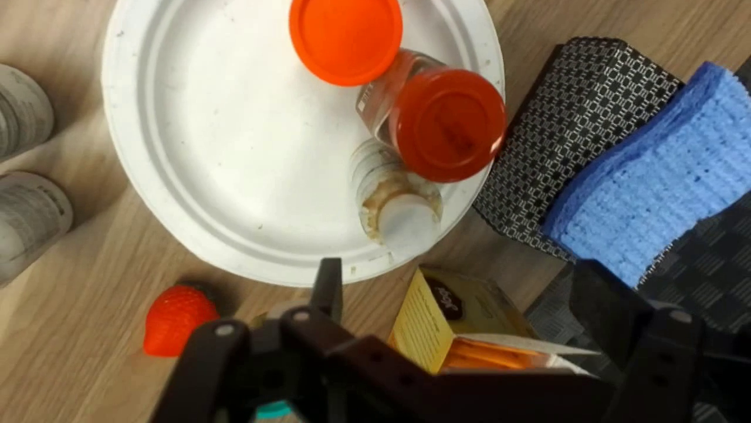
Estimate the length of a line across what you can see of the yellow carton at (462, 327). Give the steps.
True size ≈ 11.6 cm
Opposite edges: (399, 312), (570, 353)
Size in pixels = √((570 − 399)² + (353 − 312)²) = 176 px
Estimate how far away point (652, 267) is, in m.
0.235
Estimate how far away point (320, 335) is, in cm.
10.6
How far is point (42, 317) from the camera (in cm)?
28.5
